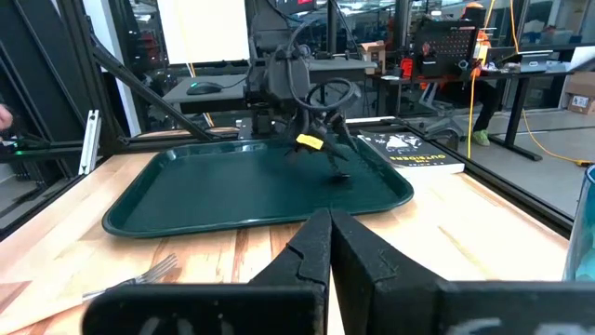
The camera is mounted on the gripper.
In the end effector's frame, what is the left/right and up/down move toward the fork, in centimetres? Round it. Leave out the unit. Count left and down as positive.
Answer: 18, 18
How far away along the pointing direction is the fork from the gripper fingertips, in centimetres? Round it. Leave out the unit.
Answer: 19
Depth reading at the dark green rectangular tray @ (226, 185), in centimetres? Round it. Leave out the unit.
Answer: 53
How far should you strafe to line up with the dark green rectangular tray, in centimetres? Round it. Leave out the unit. Count left as positive.
Answer: 14
